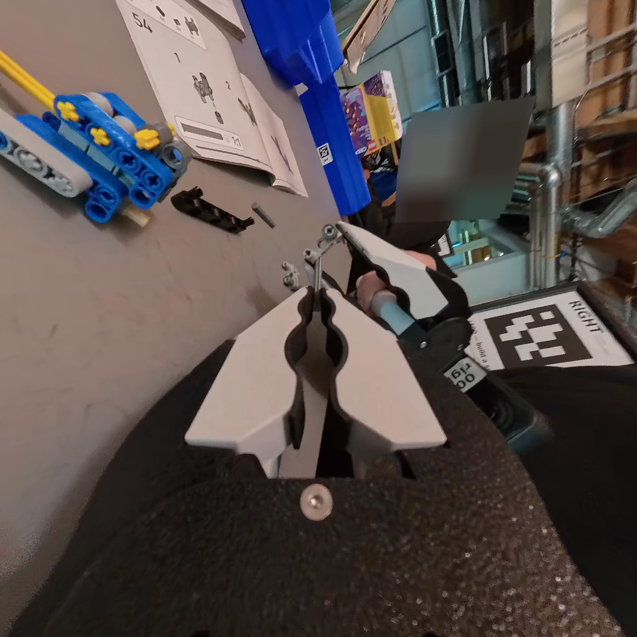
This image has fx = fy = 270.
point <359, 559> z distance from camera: 4 centimetres
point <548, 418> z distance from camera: 25 centimetres
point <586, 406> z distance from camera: 25 centimetres
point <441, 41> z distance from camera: 498 centimetres
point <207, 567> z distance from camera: 4 centimetres
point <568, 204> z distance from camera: 303 centimetres
